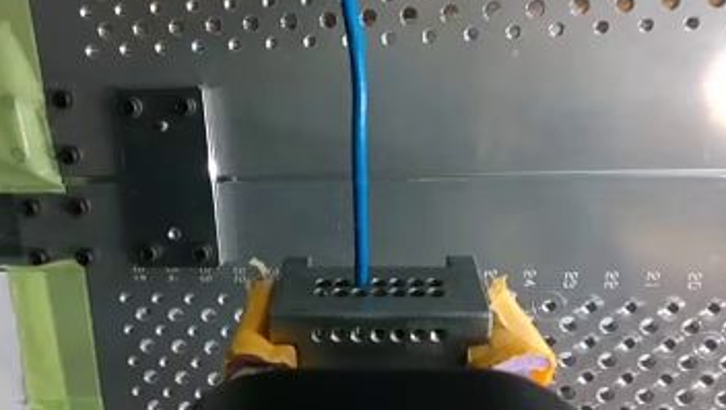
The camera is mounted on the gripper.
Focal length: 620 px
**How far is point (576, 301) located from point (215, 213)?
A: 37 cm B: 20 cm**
B: 20 cm

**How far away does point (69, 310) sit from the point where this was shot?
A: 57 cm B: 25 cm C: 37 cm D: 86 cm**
C: 37 cm

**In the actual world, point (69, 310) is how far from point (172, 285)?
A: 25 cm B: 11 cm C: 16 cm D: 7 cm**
D: 7 cm

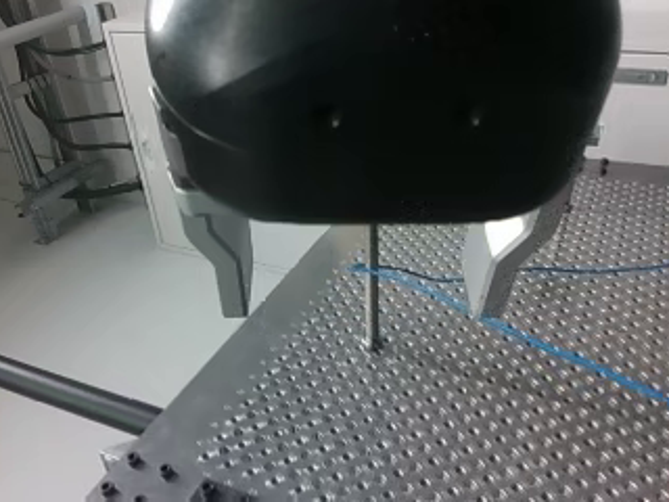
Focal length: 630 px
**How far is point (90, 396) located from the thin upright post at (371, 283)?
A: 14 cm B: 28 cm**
B: 28 cm

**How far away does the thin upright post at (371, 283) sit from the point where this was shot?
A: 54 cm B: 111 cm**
A: 54 cm

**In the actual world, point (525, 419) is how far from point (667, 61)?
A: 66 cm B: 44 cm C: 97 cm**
C: 97 cm

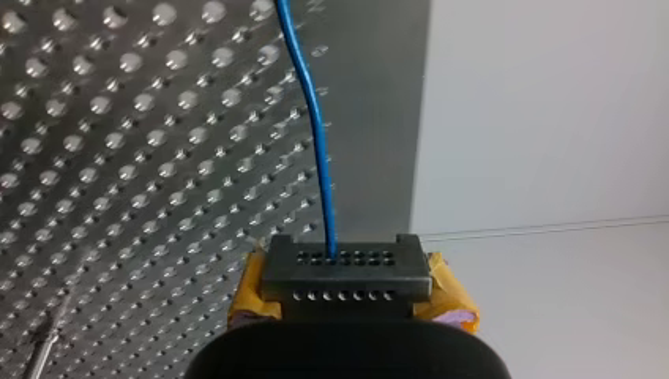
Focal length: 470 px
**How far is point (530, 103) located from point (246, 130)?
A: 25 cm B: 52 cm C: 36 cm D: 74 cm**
A: 25 cm

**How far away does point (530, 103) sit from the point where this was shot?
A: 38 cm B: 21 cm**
A: 38 cm

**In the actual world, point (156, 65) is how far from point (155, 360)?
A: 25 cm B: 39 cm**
A: 25 cm

